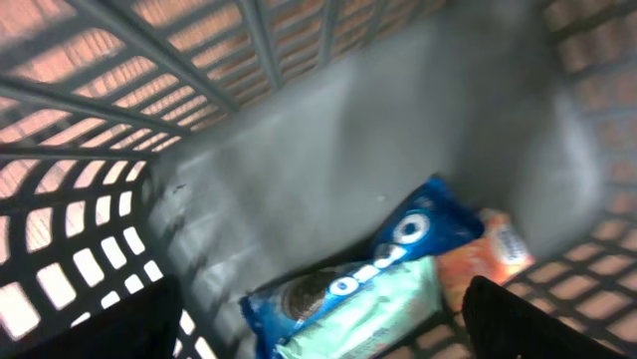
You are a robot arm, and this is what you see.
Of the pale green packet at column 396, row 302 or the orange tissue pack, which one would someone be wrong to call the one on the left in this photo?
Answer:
The orange tissue pack
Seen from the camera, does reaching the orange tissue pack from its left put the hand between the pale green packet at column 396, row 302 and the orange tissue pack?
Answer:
Yes
